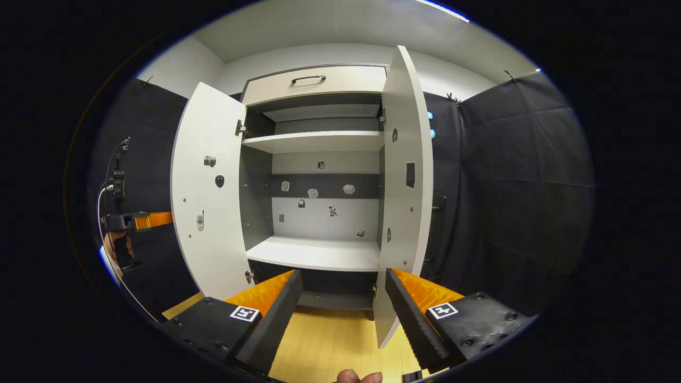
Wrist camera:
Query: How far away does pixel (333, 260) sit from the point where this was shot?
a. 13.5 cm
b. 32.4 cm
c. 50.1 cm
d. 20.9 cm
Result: c
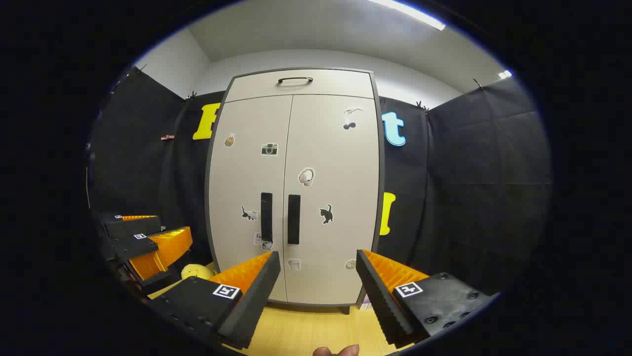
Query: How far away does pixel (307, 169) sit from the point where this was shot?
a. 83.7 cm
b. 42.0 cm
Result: b
